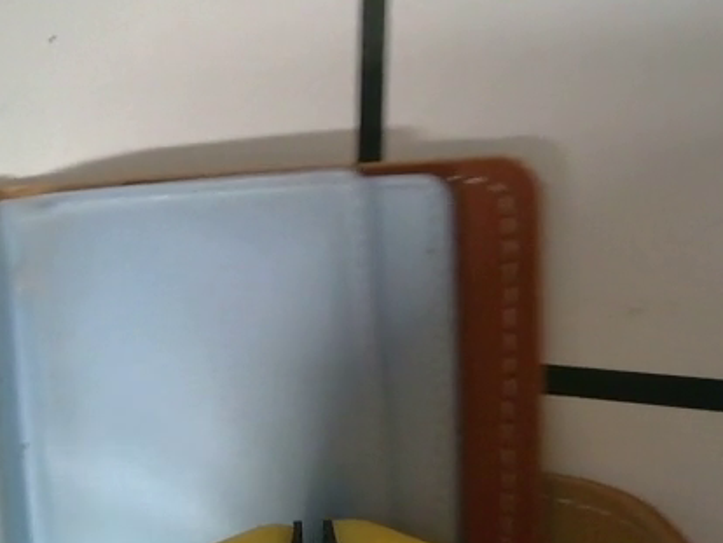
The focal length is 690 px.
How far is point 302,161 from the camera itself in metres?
0.10

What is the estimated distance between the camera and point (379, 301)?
9.0 cm

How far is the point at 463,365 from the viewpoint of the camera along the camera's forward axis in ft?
0.30

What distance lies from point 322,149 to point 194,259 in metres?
0.02

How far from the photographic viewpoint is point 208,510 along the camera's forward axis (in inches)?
3.85

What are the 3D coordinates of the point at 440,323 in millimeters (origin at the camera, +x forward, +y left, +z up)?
(89, -10, -7)

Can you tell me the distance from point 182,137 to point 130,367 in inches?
1.40

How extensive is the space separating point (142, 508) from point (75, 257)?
4.0 cm

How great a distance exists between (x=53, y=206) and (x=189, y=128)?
2.4cm

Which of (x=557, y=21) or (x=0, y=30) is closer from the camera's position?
(x=557, y=21)

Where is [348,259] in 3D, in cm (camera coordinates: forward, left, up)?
(8.9, 0.2, 0.2)

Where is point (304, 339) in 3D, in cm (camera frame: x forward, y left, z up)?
(9.2, 0.8, -0.9)

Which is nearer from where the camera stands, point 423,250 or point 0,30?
point 423,250

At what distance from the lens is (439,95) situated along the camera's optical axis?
0.301 feet

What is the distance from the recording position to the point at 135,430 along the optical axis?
0.330 feet

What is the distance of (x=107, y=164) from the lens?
4.20 inches

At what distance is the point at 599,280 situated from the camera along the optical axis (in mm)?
88

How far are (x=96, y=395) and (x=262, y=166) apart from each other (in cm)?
4.3

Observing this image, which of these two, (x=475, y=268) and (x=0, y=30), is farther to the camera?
(x=0, y=30)

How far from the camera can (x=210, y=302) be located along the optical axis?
9.5cm

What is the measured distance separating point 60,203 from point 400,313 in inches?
2.14
